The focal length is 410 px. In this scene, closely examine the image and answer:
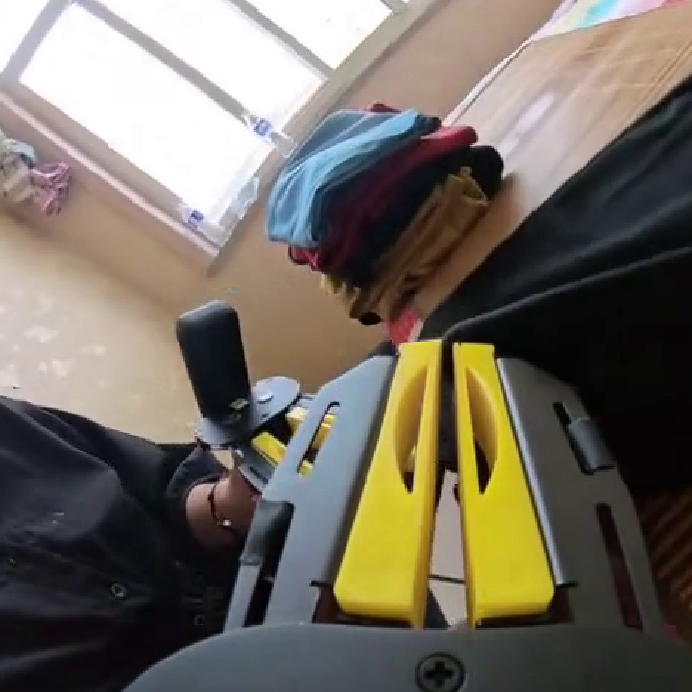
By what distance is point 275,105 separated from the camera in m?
1.535

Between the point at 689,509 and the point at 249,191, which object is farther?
the point at 249,191

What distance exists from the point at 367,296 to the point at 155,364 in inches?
40.54

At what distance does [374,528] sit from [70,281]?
1.691m

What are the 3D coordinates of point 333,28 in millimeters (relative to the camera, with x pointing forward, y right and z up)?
(1442, -118, 1297)

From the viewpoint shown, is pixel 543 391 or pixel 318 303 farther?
pixel 318 303

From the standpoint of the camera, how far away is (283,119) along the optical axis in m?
1.554

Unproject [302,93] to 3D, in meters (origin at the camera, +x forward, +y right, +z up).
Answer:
(1.526, -0.217, 1.012)

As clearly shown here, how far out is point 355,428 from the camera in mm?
90

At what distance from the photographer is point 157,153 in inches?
61.26

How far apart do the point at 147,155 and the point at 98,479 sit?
1.590m

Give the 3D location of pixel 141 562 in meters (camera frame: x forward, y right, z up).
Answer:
(0.347, -0.205, -0.199)

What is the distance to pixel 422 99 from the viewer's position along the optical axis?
1411mm

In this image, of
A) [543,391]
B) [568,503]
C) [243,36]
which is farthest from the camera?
[243,36]

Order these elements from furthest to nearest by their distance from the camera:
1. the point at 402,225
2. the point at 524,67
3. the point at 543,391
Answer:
the point at 524,67, the point at 402,225, the point at 543,391

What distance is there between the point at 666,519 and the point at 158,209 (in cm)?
182.7

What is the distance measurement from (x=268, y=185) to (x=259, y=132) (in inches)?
8.28

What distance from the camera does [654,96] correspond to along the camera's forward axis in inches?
15.49

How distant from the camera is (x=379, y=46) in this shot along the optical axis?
1407 millimetres

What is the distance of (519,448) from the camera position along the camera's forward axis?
0.258 feet

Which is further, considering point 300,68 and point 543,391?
point 300,68

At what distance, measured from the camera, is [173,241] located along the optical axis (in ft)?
5.213

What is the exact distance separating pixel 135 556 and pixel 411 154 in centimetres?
58.9
